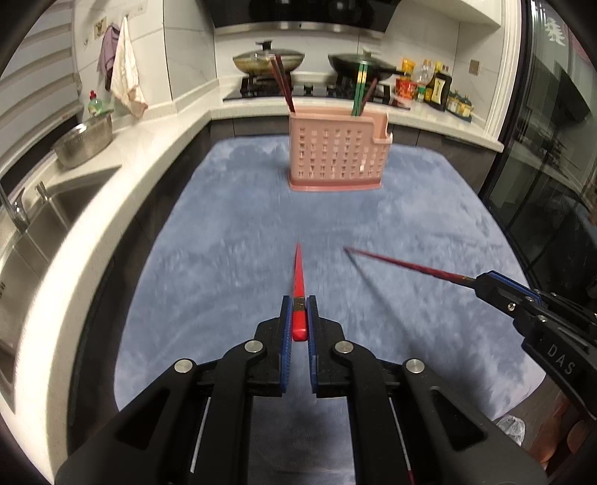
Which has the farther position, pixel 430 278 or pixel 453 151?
pixel 453 151

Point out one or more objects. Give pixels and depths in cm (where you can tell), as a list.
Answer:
- white counter (123, 157): 43.5 cm
- pink holder (338, 153): 37.0 cm
- hob (310, 91): 77.2 cm
- bright red chopstick (299, 284)
- steel bowl (84, 140)
- blue cloth (231, 231): 35.1 cm

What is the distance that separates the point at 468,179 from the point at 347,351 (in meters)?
1.235

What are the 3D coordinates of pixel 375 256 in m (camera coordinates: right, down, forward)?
(0.112, 0.021, 0.325)

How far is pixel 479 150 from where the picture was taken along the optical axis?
77.2 centimetres

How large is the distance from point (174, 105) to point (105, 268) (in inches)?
26.08

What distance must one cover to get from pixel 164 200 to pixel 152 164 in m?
0.106

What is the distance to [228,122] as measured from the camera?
0.721 metres

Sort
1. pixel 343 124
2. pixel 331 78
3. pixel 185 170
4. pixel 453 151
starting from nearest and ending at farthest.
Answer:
pixel 343 124
pixel 185 170
pixel 453 151
pixel 331 78

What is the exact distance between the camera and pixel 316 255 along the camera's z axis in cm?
32.5

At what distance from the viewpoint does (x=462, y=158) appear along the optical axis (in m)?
0.819

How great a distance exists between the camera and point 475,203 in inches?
17.13

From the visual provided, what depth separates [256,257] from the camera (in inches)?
12.58

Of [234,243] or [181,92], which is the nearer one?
[234,243]

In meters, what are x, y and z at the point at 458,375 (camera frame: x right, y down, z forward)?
(0.200, 0.168, 0.199)

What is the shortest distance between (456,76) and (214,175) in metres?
1.548

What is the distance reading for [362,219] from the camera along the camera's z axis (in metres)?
0.376

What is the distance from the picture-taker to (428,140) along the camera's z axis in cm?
77.3
